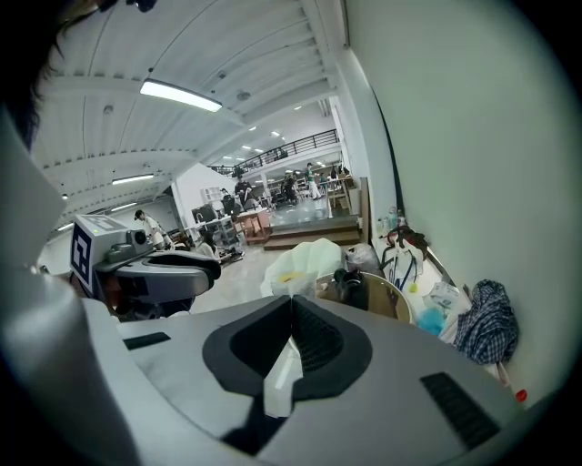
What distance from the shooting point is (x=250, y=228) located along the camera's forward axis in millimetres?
3138

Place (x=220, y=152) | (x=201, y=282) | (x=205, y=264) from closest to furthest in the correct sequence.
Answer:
1. (x=201, y=282)
2. (x=205, y=264)
3. (x=220, y=152)

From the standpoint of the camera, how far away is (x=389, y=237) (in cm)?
105.4

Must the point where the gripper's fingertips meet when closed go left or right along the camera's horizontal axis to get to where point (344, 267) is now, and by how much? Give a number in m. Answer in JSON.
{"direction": "right", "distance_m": 0.420}

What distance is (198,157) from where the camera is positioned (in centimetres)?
321.0

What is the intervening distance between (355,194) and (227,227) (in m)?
3.279

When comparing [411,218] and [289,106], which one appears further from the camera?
[289,106]

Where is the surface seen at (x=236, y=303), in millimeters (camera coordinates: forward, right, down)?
(1450, -652, 867)

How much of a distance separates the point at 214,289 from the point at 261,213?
1.788 meters

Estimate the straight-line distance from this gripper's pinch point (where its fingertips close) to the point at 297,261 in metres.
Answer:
1.417

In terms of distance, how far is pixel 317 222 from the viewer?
2.949 m

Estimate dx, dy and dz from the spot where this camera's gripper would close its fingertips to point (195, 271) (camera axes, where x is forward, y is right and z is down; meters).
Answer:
(0.006, -0.085, -0.013)

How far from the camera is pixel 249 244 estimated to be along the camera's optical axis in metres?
3.333

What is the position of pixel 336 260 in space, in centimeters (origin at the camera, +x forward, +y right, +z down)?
(105.9, 35.6, 24.6)

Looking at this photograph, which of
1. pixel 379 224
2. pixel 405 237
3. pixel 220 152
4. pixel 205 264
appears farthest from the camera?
pixel 220 152

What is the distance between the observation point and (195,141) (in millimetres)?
2721

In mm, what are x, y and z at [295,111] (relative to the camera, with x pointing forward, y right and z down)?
(5042, 123, -5273)

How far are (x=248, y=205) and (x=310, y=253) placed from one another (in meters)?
2.977

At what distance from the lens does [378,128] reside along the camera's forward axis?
3.408ft

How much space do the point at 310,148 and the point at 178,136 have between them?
18.011 ft

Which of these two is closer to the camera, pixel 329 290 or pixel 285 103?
pixel 329 290

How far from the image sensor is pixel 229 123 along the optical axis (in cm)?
251.6

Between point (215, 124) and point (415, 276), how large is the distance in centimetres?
391.2

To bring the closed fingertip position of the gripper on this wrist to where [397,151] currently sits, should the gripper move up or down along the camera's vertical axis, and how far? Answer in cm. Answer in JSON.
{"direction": "up", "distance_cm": 74.9}

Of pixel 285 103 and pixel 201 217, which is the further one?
pixel 201 217

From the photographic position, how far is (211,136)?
2780 mm

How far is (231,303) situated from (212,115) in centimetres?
306.9
